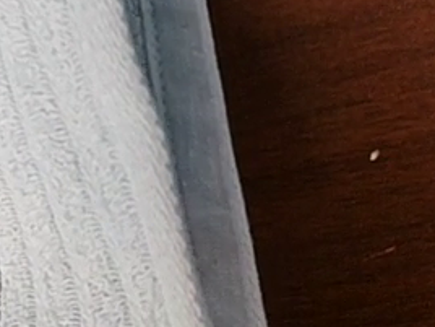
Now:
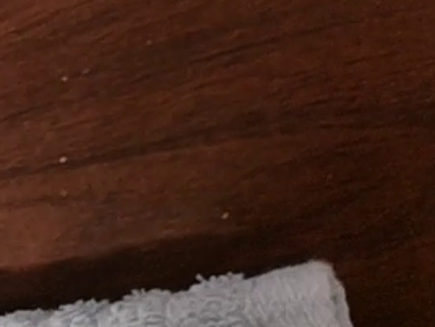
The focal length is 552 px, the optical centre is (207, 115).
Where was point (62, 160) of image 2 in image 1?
out of view
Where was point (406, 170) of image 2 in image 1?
out of view
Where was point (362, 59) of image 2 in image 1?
out of view
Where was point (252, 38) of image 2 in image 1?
out of view
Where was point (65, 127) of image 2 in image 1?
out of view
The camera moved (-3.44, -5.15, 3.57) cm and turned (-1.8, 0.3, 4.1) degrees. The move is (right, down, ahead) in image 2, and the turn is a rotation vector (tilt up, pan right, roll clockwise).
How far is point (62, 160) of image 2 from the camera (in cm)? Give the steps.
Match in image 1: out of view, so can't triangulate
Estimated depth ~ 11.2 cm
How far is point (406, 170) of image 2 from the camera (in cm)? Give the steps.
Match in image 1: out of view, so can't triangulate
Estimated depth ~ 8.9 cm
